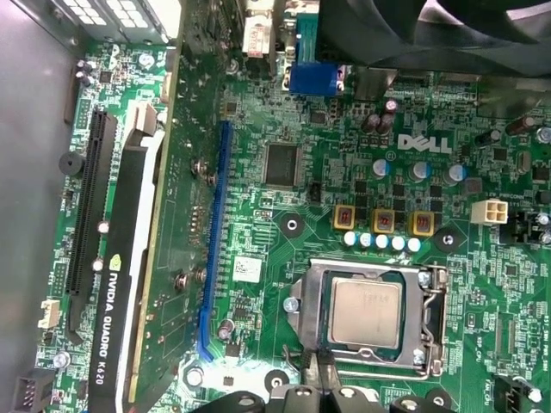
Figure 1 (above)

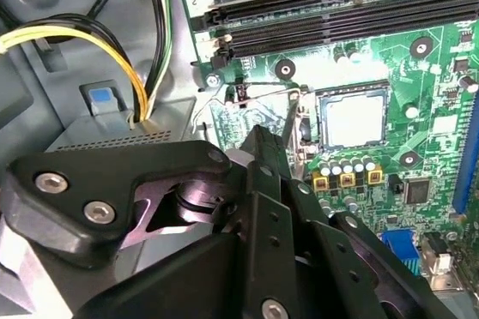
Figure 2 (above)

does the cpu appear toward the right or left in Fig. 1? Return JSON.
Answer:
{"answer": "right"}
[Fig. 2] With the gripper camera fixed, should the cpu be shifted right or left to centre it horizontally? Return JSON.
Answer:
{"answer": "left"}
